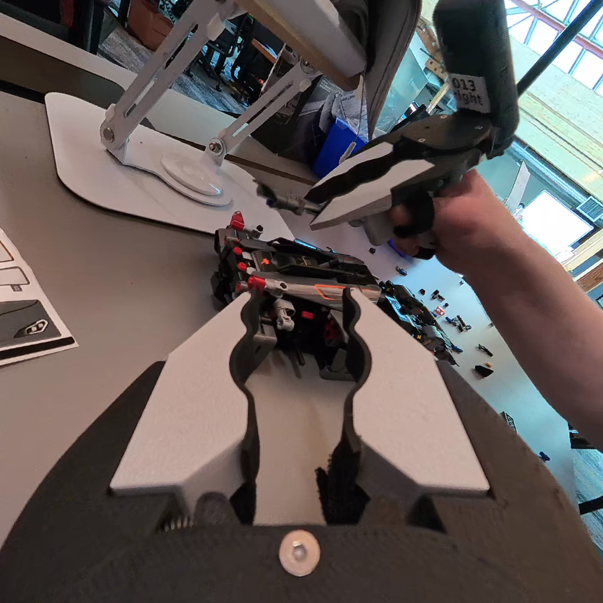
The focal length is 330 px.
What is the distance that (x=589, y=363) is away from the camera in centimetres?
29.9

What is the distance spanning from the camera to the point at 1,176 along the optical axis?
207mm

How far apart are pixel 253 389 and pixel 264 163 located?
43.4 centimetres

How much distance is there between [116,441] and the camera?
0.223ft

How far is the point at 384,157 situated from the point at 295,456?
0.799 ft

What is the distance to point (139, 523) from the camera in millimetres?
53

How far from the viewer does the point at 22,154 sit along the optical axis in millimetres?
231

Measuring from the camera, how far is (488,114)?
268 millimetres

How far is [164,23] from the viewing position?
128.72 inches

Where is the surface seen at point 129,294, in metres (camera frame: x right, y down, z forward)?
(-0.104, -0.003, 0.199)

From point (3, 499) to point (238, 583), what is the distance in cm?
11.5

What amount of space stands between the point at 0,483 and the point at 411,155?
1.067ft

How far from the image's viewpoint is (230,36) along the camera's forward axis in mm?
3603

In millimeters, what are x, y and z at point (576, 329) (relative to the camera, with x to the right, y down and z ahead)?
(252, 27, 299)

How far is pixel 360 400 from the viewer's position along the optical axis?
3.08 inches

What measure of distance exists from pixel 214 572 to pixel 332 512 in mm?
151

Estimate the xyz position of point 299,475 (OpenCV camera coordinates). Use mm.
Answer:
(-1, 98, 176)
